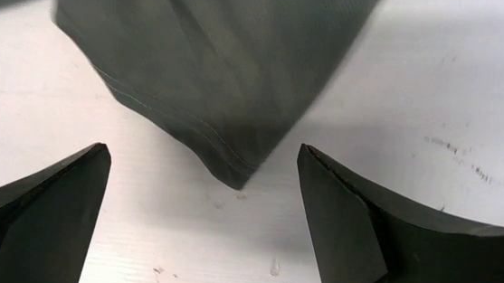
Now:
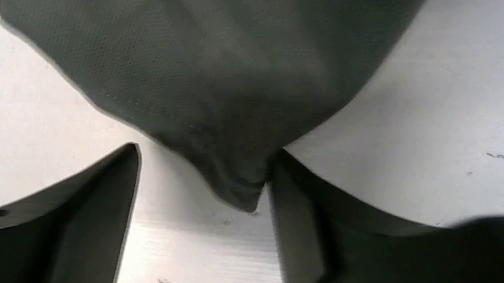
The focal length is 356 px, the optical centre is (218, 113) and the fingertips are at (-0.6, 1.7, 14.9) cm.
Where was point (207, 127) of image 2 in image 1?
[209, 119]
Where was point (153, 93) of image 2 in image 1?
[166, 88]
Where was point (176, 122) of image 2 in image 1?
[183, 114]
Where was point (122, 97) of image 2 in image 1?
[141, 88]
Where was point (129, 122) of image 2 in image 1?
[142, 113]
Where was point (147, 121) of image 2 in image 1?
[158, 111]
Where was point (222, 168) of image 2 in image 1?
[222, 150]
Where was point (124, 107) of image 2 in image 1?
[141, 97]
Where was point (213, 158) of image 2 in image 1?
[214, 143]
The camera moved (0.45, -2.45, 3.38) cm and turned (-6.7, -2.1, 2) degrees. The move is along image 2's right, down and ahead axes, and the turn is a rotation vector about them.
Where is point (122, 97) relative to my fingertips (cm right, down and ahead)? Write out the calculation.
Same point in image 1: (141, 88)
Lens distortion: small
Without the rotation = (141, 88) rotated by (6.7, 2.1, -2) degrees = (152, 48)
Disparity in y = 48 - 97 = -49 px
Pixels from centre = 48 - 113 = -65 px
Depth = (focal length × move down - pixels from centre × move ahead) / disparity = (356 × (-2.45) - (-65) × 3.38) / (-49) = (-872.2 - (-219.7)) / (-49) = -652.5 / (-49) = 13.3 cm
Right of the camera = (x - centre x) × depth / focal length = (122 - 218) × 13.3 / 356 = -3.6 cm
Down from the camera = (y - centre y) × depth / focal length = (97 - 113) × 13.3 / 356 = -0.6 cm
From the fingertips = (right, down, depth) - fingertips = (-3.6, -0.6, 13.3) - (-0.6, 1.7, 14.9) = (-3.0, -2.3, -1.6) cm
Would closing now pinch that exact spot? no
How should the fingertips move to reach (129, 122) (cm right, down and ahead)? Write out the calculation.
Same point in image 1: (142, 113)
Lens distortion: small
Without the rotation = (142, 113) rotated by (6.7, 2.1, -2) degrees = (154, 74)
Disparity in y = 74 - 122 = -48 px
Pixels from centre = 74 - 113 = -39 px
Depth = (focal length × move down - pixels from centre × move ahead) / disparity = (356 × (-2.45) - (-39) × 3.38) / (-48) = (-872.2 - (-131.82)) / (-48) = -740.38 / (-48) = 15.4 cm
Right of the camera = (x - centre x) × depth / focal length = (129 - 218) × 15.4 / 356 = -3.9 cm
Down from the camera = (y - centre y) × depth / focal length = (122 - 113) × 15.4 / 356 = 0.4 cm
From the fingertips = (right, down, depth) - fingertips = (-3.9, 0.4, 15.4) - (-0.6, 1.7, 14.9) = (-3.3, -1.3, 0.5) cm
Would closing now pinch that exact spot? maybe
